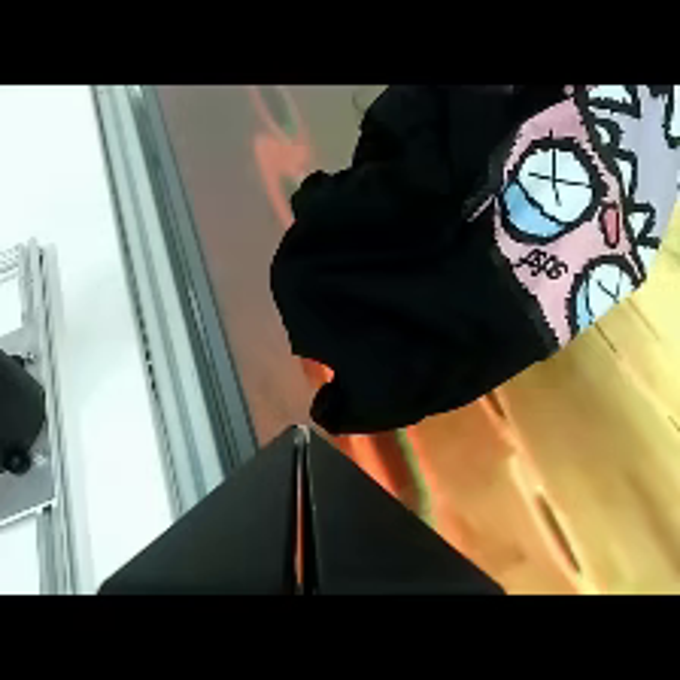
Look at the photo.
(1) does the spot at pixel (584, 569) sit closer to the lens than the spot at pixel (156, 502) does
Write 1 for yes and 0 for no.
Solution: 1
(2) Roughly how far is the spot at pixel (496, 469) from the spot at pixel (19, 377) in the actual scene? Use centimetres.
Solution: 36.4
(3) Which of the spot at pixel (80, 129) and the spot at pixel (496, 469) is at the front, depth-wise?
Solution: spot at pixel (496, 469)
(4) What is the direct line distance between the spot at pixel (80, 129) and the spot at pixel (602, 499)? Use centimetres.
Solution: 71.1
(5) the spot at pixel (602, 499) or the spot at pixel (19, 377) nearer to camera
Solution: spot at pixel (602, 499)
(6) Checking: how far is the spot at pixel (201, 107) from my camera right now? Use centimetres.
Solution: 77.8
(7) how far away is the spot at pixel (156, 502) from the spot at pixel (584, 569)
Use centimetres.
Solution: 29.3
